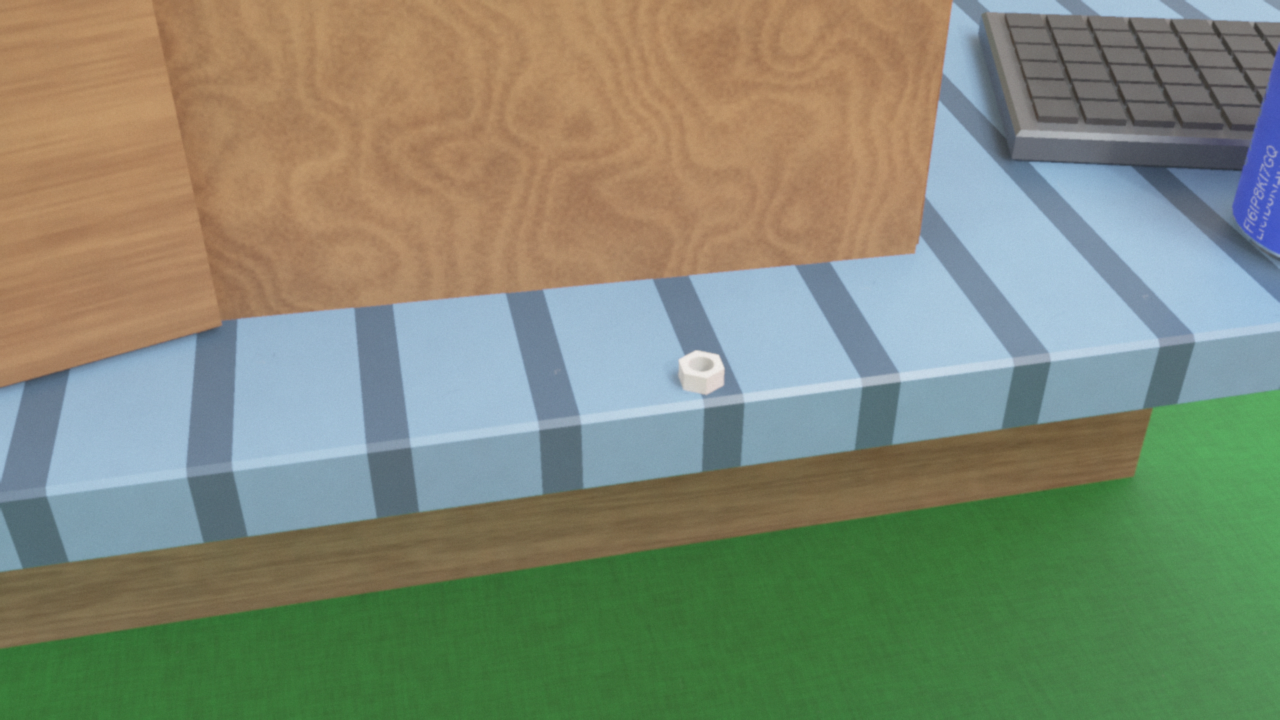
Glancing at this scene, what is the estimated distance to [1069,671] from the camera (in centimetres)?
147.4

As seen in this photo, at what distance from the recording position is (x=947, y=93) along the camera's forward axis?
0.607 meters

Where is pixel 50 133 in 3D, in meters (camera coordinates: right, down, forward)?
(-0.170, -0.065, 0.393)

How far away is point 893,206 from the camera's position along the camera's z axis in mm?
483

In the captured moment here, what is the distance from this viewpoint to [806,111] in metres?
0.455

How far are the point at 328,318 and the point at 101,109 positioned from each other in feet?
0.334

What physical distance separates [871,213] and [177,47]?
237 mm

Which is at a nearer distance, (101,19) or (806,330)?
(101,19)

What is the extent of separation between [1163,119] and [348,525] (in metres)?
1.130

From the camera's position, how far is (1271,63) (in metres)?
0.593

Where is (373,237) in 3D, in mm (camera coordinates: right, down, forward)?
(-89, -41, 453)

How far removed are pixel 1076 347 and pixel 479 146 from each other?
206 mm

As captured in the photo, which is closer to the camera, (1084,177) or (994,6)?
(1084,177)

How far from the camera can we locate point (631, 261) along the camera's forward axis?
477 millimetres

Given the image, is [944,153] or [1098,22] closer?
[944,153]

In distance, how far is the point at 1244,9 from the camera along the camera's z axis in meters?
0.688

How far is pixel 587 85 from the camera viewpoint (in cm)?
43.5
